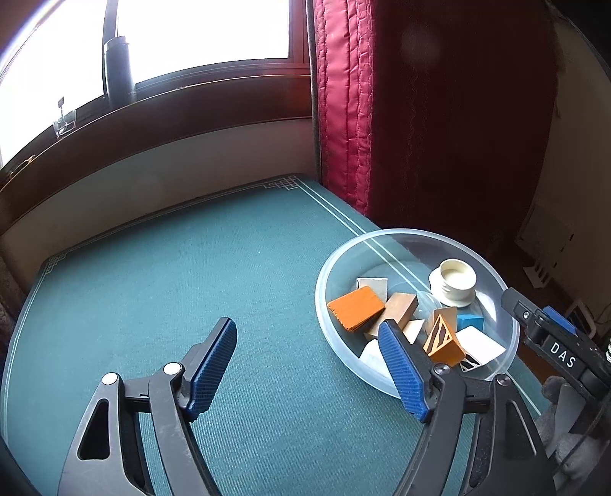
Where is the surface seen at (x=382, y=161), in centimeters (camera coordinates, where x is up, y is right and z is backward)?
(15.2, 11.9, -33.0)

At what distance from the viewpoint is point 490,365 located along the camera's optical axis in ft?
0.474

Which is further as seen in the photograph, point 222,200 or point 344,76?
point 222,200

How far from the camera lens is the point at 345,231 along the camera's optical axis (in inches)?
14.20

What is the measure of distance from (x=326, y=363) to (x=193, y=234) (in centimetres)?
30.7

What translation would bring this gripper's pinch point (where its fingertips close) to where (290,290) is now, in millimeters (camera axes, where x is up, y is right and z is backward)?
(-2, -17, -138)

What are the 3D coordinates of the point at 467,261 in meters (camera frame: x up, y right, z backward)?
(-0.003, 0.211, -0.254)

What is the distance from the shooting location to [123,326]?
0.222 meters

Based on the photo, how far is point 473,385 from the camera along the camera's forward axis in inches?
2.38

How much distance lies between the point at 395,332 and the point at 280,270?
0.702 feet

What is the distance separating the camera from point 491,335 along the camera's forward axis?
0.613ft

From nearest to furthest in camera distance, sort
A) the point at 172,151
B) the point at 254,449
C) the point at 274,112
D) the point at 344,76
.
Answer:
the point at 254,449, the point at 344,76, the point at 172,151, the point at 274,112

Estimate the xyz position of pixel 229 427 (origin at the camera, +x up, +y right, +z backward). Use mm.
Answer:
(-138, -62, -147)

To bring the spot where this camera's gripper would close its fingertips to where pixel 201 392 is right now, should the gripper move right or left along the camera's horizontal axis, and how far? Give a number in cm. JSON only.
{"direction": "left", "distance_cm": 3.6}

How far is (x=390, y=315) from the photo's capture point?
0.205m

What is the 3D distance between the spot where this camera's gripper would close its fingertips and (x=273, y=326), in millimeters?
110

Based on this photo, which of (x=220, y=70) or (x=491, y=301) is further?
(x=220, y=70)

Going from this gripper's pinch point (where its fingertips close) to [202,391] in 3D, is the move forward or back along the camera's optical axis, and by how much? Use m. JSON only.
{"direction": "back", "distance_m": 0.063}

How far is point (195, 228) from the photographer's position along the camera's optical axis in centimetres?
38.8

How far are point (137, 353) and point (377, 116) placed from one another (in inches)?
17.20

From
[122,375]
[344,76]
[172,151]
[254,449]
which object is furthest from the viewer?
[172,151]

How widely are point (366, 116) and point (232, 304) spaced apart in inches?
12.57

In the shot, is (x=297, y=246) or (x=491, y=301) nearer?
(x=491, y=301)

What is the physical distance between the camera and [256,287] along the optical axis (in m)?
0.274

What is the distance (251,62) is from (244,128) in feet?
0.766

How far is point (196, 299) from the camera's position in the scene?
10.25 inches

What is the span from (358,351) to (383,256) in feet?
0.487
